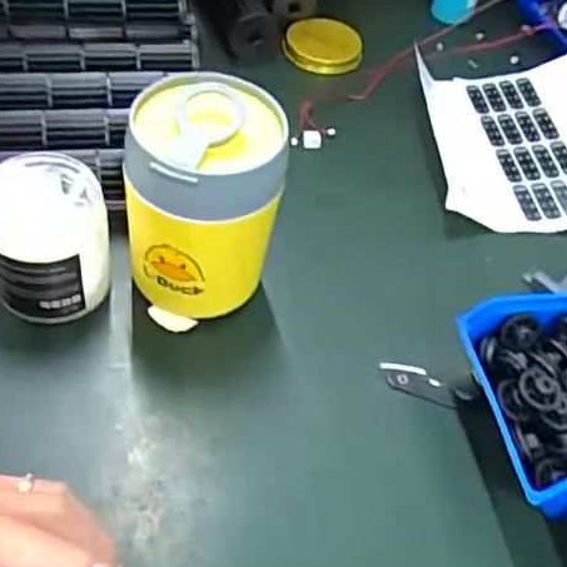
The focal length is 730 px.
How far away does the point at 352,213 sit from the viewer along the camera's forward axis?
61.1 cm

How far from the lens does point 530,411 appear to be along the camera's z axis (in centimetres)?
42.4

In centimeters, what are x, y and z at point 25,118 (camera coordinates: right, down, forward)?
(-19.0, -12.2, 52.9)

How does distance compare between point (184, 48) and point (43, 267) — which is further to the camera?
point (184, 48)

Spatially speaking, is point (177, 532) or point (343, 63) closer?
point (177, 532)

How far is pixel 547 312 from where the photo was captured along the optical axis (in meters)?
0.448

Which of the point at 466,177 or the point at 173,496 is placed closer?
the point at 173,496

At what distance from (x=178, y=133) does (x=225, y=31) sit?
32.8cm

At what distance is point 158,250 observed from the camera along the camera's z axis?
1.393 feet

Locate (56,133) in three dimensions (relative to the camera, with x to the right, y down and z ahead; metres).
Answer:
(-0.168, -0.111, 0.531)

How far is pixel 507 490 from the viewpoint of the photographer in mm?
439

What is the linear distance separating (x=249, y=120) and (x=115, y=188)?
0.426 feet

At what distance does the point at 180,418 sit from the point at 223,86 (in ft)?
0.639

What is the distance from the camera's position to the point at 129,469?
15.83 inches

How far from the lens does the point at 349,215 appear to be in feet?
2.012

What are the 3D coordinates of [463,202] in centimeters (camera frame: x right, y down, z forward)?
(13.5, -6.1, 56.4)

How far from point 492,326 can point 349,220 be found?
195 millimetres

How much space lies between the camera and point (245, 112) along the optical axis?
0.413 m

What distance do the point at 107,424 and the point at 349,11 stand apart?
0.512 metres

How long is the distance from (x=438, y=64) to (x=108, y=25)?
12.31 inches

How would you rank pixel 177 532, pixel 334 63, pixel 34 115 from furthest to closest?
pixel 334 63
pixel 34 115
pixel 177 532

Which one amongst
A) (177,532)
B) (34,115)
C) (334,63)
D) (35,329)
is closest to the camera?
(177,532)

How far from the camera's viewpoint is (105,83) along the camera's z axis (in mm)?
564
